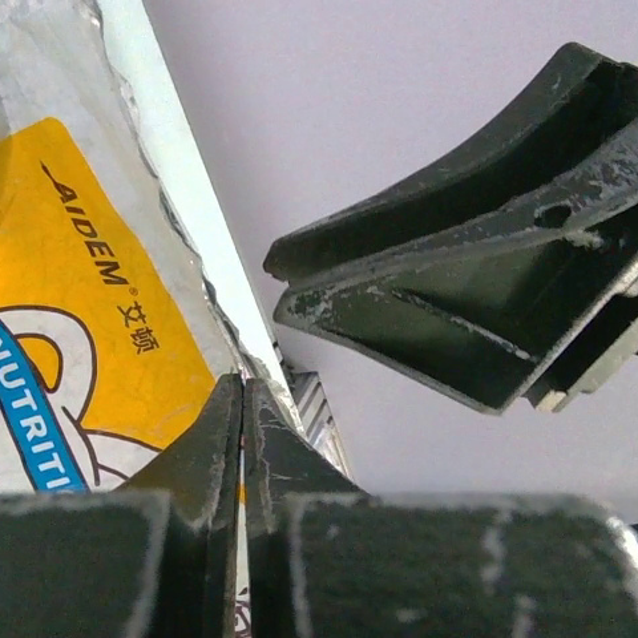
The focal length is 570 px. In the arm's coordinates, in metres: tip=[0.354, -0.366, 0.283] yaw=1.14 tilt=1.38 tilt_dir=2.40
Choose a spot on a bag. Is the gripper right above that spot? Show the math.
Bag: at (16, 293)
Spot straight below the gripper: (113, 404)
Error right in the image ≈ -0.028 m
Error up in the image ≈ 0.030 m
Image right, in the arm's axes = (cos(yaw), sin(yaw)) = (cos(1.14), sin(1.14)) = (0.418, 0.909)
Image up, in the arm's axes = (-sin(yaw), cos(yaw)) = (-0.909, 0.418)
Move = error right × image right + error up × image up = -0.028 × (0.418, 0.909) + 0.030 × (-0.909, 0.418) = (-0.039, -0.013) m
New position = tip + move = (0.354, -0.366) + (-0.039, -0.013) = (0.315, -0.379) m
Distance to move = √((-0.039)² + (-0.013)²) = 0.041 m
Lined up (within 0.02 m)? 0.041 ≥ 0.02, so no
